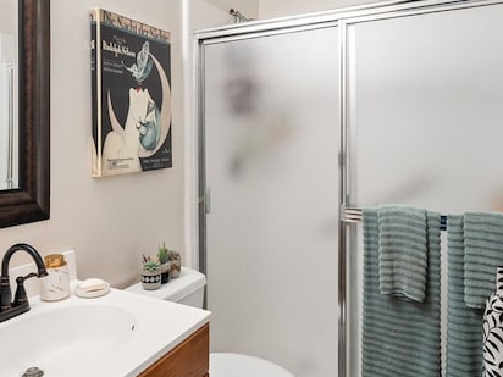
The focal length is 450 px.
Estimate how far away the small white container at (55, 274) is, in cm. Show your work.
Edge pixels: (56, 253), (55, 301)
Actual size ≈ 14.6 cm
Size in the image = sqrt((56 - 55)^2 + (301 - 253)^2) = 48 px
Distance from the camera = focal length * actual size / size in the image = 450 * 14.6 / 48 = 136.9 cm
